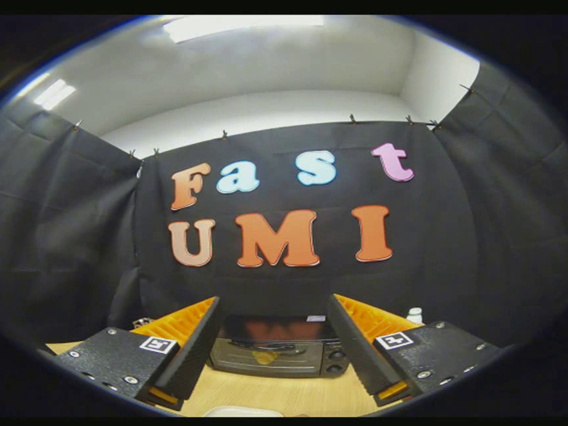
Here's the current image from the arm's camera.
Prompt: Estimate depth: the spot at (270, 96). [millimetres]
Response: around 1808 millimetres

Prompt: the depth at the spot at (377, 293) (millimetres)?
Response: around 811 millimetres

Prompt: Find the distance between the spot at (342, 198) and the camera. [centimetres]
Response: around 93.7 centimetres

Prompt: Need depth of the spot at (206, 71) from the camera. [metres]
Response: around 1.481 metres

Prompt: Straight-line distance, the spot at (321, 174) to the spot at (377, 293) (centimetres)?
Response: around 66.4 centimetres

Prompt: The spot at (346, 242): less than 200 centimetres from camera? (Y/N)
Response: Y

